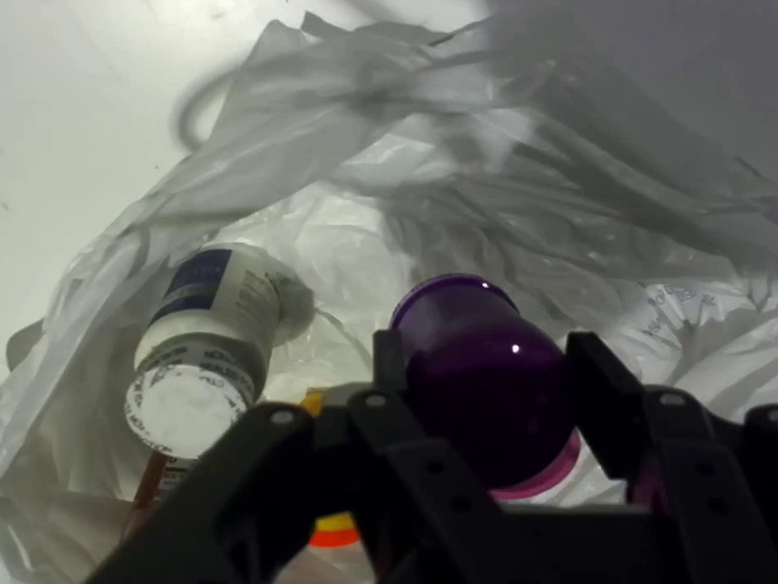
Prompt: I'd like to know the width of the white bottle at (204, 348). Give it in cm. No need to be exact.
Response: Approximately 5 cm

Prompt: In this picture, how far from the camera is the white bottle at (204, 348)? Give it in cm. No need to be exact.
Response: Approximately 20 cm

